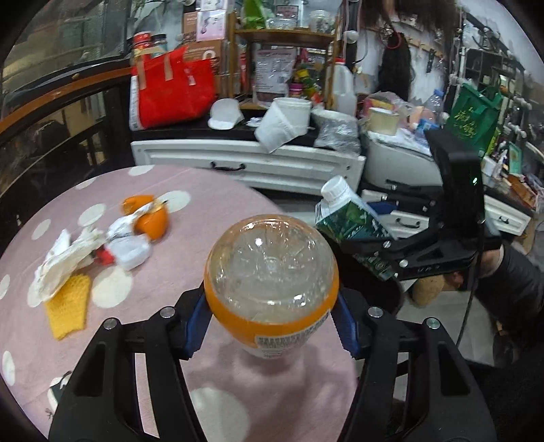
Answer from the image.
By my estimate, the round table at pixel (210,190) is 37.4 cm from the camera.
The plastic bottle at pixel (270,271) sits 8.5 cm from the camera.
The plastic bottle at pixel (270,271) and the round table at pixel (210,190) are 32.0 cm apart.
The z-distance from the camera to the surface at (217,168) is 59.9 cm.
For the surface at (187,285) versus the surface at (327,178), closer to the camera is the surface at (187,285).
The estimated depth of the surface at (378,167) from the camera is 52.9 cm.
The z-distance from the camera to the surface at (311,362) is 16.4 cm.
Seen from the camera, the surface at (416,221) lies at a depth of 63.6 cm.
